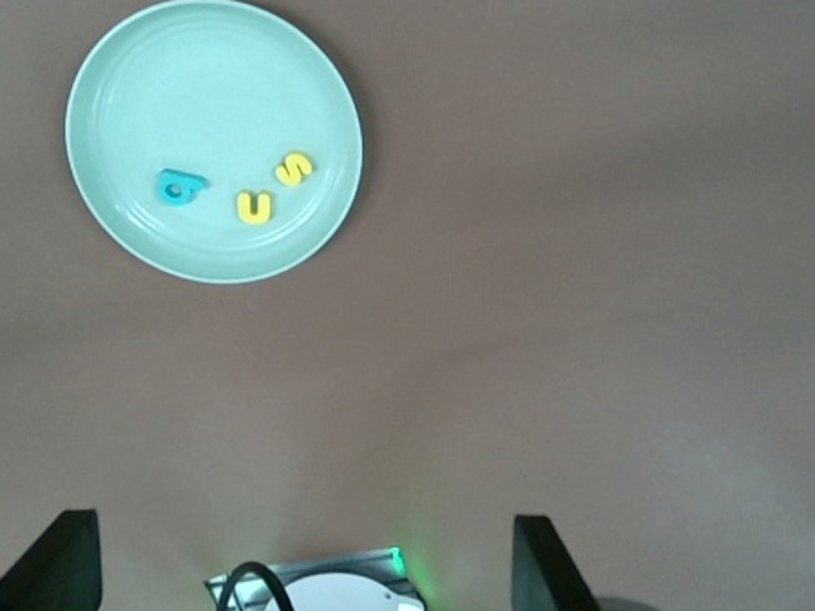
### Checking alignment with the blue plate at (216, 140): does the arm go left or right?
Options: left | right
left

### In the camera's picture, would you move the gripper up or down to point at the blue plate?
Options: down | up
up

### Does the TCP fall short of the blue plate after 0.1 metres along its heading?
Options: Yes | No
Yes

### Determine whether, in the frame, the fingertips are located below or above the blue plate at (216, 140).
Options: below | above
below

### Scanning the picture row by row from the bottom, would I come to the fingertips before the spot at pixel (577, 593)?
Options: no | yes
no

